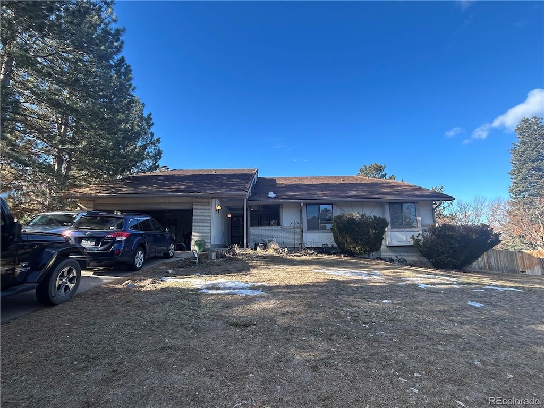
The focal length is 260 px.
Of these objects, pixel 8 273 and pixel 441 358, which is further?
pixel 8 273

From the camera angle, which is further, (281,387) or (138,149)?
(138,149)

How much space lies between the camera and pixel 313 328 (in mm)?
3561

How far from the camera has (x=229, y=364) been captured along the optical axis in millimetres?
2643

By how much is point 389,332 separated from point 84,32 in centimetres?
1317

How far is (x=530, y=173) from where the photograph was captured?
1198 inches

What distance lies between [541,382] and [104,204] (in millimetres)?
15363

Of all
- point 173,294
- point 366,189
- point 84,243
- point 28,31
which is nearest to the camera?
point 173,294

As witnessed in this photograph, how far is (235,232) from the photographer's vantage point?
17891mm

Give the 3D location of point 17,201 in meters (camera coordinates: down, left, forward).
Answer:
(-0.14, 12.60, 12.77)

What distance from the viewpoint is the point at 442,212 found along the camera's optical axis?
29.3 m

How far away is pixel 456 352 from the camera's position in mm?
3016

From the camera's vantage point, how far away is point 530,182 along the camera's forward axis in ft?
98.5

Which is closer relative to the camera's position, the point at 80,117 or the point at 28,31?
the point at 28,31

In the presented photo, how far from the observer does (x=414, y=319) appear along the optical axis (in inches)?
160

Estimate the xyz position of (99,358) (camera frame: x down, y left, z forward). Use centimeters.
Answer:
(162, 181, 270)

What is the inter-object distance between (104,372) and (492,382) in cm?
370

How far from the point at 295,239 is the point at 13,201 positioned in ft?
46.8

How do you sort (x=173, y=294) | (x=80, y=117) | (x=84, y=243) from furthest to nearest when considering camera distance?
(x=80, y=117) > (x=84, y=243) > (x=173, y=294)

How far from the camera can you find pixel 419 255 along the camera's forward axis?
1384 centimetres

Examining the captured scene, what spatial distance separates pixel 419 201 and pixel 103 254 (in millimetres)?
14340

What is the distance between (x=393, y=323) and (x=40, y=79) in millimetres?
14221

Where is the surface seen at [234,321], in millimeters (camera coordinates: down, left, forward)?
(1682, 538, 3707)
